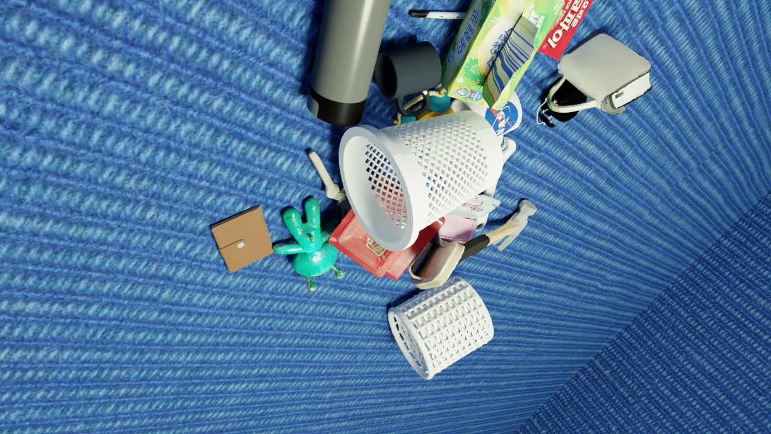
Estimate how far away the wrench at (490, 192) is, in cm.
121.8
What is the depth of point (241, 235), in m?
0.928
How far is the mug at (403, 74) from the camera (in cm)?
83.6
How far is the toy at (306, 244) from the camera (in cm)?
99.8
